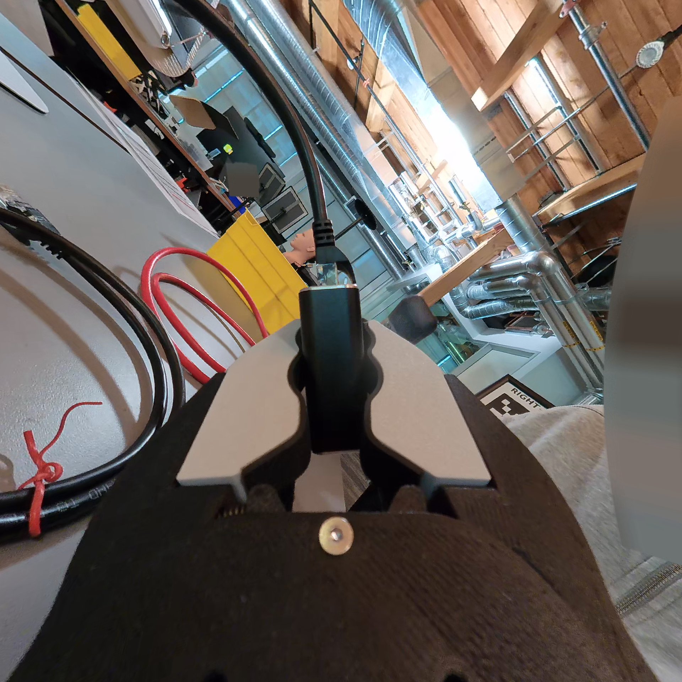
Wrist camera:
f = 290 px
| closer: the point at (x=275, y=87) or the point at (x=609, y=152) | the point at (x=275, y=87) |
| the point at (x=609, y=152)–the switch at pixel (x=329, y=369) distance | 3.509 m |
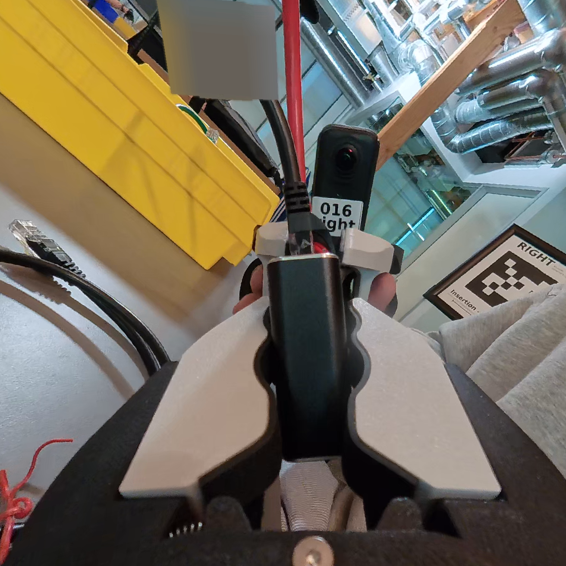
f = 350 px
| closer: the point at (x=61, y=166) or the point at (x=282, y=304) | the point at (x=282, y=304) |
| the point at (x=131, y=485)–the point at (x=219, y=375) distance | 0.031 m |
